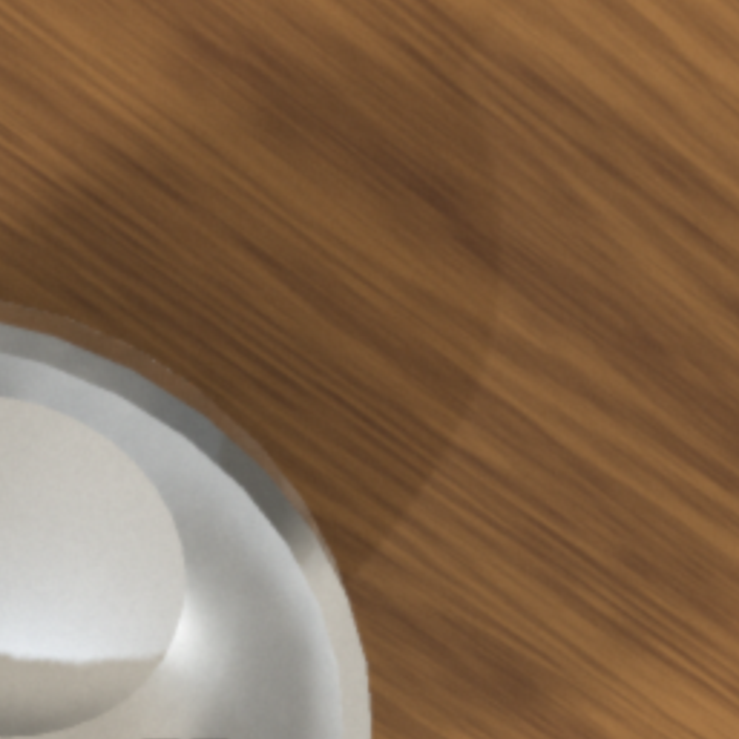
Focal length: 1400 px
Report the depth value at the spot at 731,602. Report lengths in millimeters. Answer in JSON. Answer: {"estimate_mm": 187}
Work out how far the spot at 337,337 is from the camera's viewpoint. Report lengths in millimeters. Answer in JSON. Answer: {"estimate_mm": 171}
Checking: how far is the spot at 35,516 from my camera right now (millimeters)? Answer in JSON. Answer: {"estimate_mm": 174}
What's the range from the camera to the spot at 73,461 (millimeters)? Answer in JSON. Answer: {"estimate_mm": 171}
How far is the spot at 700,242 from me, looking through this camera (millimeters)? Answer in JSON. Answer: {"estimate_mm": 168}
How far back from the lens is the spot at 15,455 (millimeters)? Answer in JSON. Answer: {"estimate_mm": 170}
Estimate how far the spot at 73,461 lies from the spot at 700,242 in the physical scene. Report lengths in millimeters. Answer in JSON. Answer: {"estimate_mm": 80}
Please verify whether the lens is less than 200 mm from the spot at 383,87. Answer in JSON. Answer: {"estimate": true}
